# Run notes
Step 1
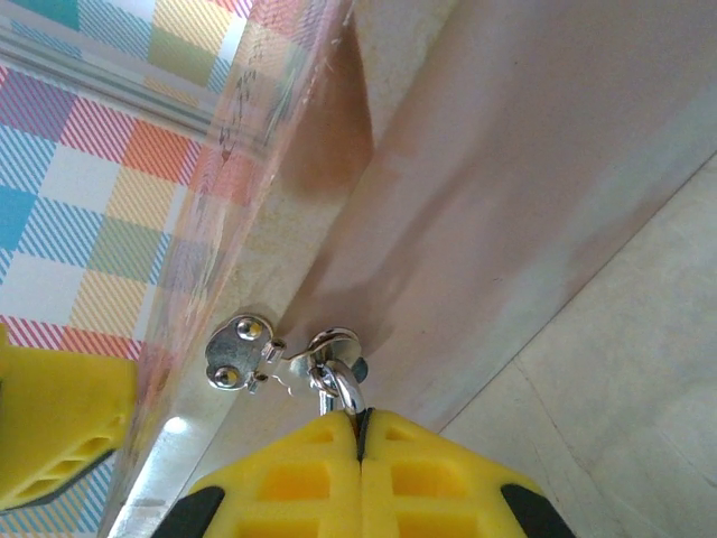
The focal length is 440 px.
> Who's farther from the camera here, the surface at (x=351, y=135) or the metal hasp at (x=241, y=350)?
the metal hasp at (x=241, y=350)
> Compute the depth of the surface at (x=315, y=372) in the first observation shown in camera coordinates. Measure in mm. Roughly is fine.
101 mm
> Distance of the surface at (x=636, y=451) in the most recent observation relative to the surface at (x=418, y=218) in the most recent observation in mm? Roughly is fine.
68 mm
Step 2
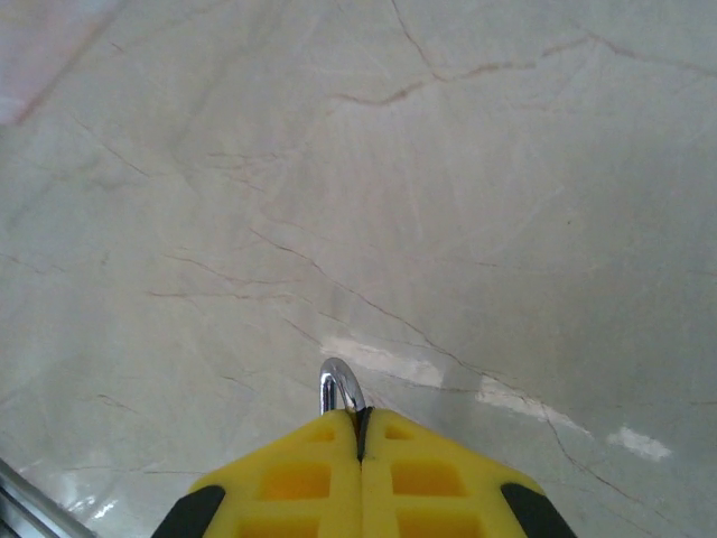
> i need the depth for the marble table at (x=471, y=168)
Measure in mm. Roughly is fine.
112 mm
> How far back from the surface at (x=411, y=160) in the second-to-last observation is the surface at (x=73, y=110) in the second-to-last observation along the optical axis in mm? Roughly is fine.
600 mm
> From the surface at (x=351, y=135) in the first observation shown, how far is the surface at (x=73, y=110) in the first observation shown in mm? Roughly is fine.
782 mm
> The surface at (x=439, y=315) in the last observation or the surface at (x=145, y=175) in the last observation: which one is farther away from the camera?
the surface at (x=145, y=175) in the last observation
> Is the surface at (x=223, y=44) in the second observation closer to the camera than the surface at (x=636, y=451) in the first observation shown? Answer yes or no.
no
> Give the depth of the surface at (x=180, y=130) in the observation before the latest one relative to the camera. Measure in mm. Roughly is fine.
755 mm
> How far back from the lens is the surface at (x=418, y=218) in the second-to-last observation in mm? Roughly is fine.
90 mm
